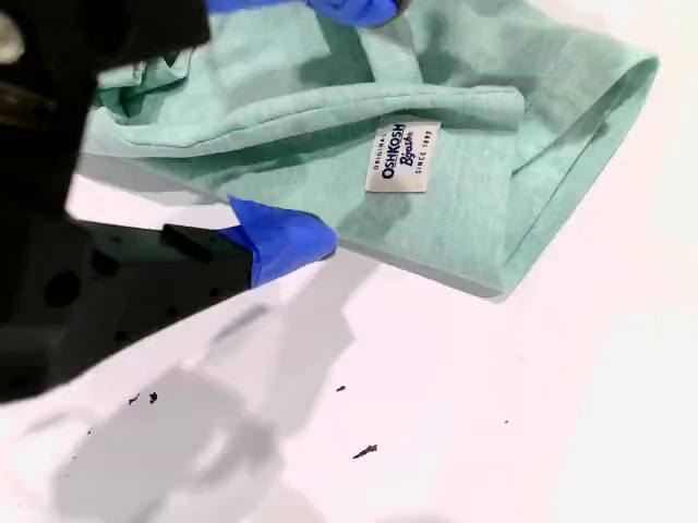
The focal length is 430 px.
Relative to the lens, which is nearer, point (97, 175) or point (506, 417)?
point (506, 417)

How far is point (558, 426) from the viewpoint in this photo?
0.095 metres

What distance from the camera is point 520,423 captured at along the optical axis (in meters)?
0.097

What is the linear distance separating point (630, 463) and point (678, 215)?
5.8 cm

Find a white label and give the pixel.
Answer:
(401,156)

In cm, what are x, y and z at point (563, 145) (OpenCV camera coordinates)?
(5.5, -3.2, 11.1)

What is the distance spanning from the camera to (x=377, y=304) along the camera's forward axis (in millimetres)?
116

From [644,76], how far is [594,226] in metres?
0.042

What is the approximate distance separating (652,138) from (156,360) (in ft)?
0.497

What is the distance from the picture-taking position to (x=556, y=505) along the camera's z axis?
90 millimetres

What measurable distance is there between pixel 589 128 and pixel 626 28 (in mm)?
34

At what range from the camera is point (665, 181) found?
103 millimetres

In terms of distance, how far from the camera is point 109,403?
13.3 centimetres

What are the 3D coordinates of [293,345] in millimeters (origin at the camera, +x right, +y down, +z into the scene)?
(-16, 22, 119)

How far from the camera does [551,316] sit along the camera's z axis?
4.04 inches

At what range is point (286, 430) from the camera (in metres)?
0.112

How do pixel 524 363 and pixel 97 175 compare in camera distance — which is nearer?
pixel 524 363
